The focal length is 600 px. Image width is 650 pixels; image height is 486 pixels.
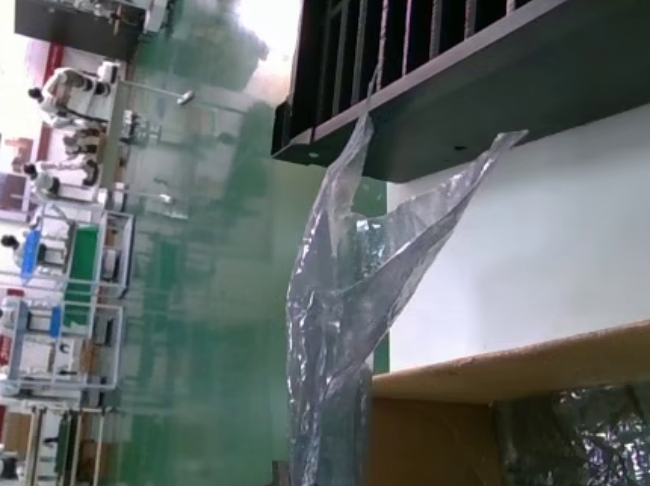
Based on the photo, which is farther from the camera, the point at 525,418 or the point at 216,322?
the point at 216,322

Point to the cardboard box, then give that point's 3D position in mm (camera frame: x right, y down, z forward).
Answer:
[573,356], at (123, 57, 305)

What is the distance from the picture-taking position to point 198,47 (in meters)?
5.478

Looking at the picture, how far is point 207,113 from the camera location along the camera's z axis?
4.891 meters

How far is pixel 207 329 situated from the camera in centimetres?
396.3

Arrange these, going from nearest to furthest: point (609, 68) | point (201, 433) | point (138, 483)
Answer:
point (609, 68)
point (201, 433)
point (138, 483)

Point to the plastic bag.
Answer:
[369,267]

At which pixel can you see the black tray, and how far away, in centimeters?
(543, 73), 40.5 centimeters

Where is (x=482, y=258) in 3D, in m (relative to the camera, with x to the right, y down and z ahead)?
(0.141, 0.015, 0.551)

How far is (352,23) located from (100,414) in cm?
641.2

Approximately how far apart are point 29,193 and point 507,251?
727.0 cm

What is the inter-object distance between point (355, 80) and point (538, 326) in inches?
10.87

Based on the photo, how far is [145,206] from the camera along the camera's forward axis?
21.504 feet

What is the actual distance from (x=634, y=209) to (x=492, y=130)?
0.438 feet

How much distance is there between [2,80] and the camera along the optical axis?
24.301 ft

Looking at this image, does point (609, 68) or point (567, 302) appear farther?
point (567, 302)

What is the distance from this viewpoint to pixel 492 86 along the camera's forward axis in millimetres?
432

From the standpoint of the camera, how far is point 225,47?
4.726 m

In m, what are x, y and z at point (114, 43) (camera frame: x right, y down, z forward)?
(-2.658, -2.527, 7.321)

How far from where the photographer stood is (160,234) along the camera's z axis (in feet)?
18.583
